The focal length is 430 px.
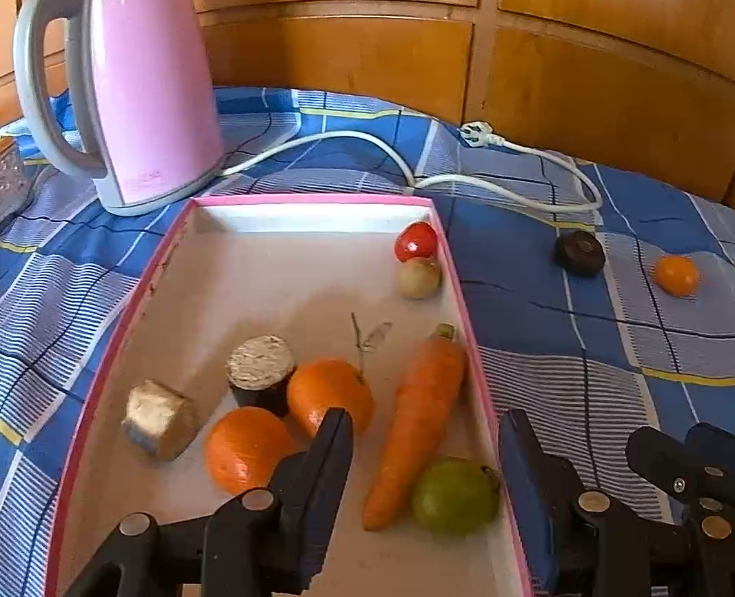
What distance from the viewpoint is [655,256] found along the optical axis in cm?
30.4

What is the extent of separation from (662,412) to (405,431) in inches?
6.26

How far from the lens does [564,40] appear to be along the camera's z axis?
365mm

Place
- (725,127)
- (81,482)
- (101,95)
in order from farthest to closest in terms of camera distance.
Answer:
(725,127)
(101,95)
(81,482)

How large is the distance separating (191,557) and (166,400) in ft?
0.396

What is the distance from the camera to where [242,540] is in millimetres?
65

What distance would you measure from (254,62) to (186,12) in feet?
0.598

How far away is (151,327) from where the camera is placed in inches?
8.95

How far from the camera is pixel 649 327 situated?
252 millimetres

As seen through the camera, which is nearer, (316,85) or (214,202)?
(214,202)

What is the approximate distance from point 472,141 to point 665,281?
27.0cm

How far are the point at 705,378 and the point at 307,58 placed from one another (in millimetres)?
509

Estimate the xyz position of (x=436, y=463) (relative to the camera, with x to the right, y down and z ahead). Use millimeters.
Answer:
(26, 65, 157)

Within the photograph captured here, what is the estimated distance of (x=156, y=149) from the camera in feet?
1.048

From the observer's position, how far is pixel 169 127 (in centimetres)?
31.7

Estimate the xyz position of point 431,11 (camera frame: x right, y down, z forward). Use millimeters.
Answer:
(60, -318, 387)

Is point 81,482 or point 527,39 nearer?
point 81,482

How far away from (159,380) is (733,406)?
0.354m

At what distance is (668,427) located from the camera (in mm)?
190

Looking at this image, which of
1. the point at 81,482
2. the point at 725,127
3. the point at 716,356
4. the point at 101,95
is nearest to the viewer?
the point at 81,482

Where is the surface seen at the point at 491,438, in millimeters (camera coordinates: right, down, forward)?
(51, 59, 165)

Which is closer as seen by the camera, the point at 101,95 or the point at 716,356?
the point at 716,356

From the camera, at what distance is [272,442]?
15.8cm
